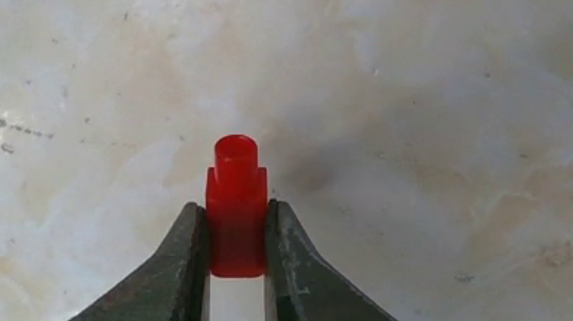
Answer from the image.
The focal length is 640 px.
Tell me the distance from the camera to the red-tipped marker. 13.3 centimeters
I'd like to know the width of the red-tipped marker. 1.3 centimeters
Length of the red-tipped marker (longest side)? 3.1 centimeters
